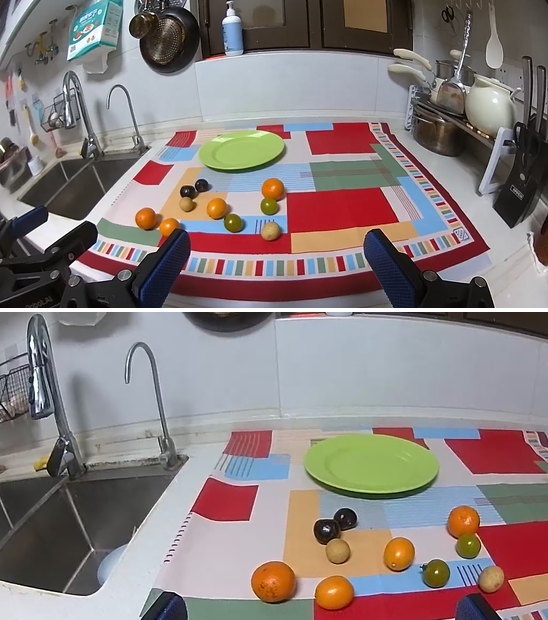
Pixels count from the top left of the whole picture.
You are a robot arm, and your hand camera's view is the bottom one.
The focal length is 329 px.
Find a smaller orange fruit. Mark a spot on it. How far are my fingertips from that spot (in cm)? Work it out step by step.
Where the fingertips would meet: pixel (320, 587), depth ~ 13.1 cm
Smaller orange fruit: pixel (333, 592), depth ~ 28.7 cm
Ahead = object depth - fingertip depth = 28.7 - 13.1 = 15.6 cm
Right of the fingertips ~ 1.2 cm
Down from the fingertips ~ 4.7 cm
Distance = sqrt(ahead**2 + right**2 + down**2) = sqrt(15.6**2 + 1.2**2 + 4.7**2) = 16.3 cm
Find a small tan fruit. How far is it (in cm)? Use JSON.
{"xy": [337, 551], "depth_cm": 34.1}
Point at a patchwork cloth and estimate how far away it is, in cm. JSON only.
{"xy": [529, 561], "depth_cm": 33.1}
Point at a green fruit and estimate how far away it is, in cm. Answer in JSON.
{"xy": [468, 546], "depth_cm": 33.8}
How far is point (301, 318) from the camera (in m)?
0.563
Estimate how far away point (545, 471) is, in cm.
52.9
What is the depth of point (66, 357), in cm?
55.0
